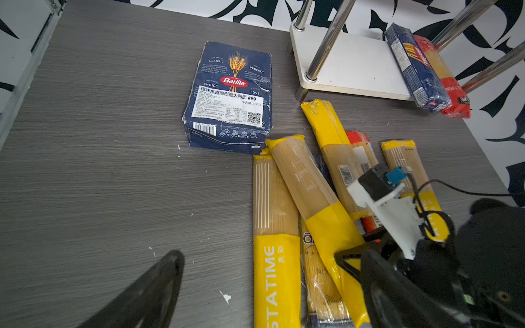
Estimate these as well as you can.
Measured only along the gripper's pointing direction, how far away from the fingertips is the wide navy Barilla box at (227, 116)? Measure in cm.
24.3

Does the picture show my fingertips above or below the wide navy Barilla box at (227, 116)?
below

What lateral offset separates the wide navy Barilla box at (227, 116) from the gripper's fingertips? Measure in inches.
left by 2.6

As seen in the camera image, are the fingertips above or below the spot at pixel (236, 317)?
above

